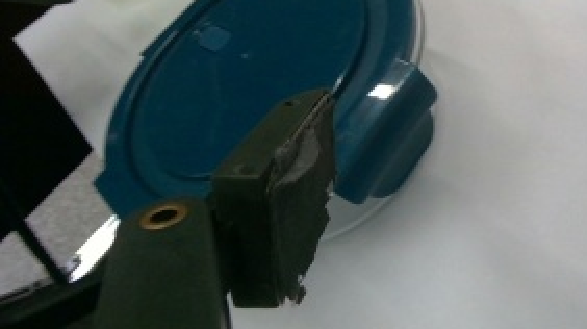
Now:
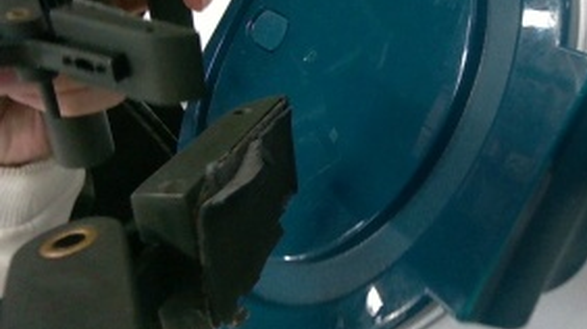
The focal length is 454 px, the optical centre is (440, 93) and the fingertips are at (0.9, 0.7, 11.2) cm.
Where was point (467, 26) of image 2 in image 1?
[354, 49]
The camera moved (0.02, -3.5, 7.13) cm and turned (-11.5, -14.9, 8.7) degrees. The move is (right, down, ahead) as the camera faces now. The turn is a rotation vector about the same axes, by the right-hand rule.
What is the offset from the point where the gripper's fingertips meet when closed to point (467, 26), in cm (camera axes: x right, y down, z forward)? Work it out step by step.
Match in image 1: (354, 49)
Lens distortion: small
Corrected for the turn = (354, 49) rotated by (11.5, 14.9, -8.7) degrees = (459, -40)
Disparity in y = -40 - 26 = -66 px
Pixels from centre = -40 - 93 = -133 px
Depth = (focal length * move down - pixels from centre * move ahead) / disparity = (454 * (-3.5) - (-133) * 7.13) / (-66) = (-1589 - (-948.29)) / (-66) = -640.71 / (-66) = 9.7 cm
Right of the camera = (x - centre x) * depth / focal length = (467 - 440) * 9.7 / 454 = 0.6 cm
Down from the camera = (y - centre y) * depth / focal length = (26 - 93) * 9.7 / 454 = -1.4 cm
Offset = (right, down, depth) - fingertips = (0.6, -1.4, 9.7) - (0.9, 0.7, 11.2) = (-0.3, -2.1, -1.5) cm
Between the fingers? no
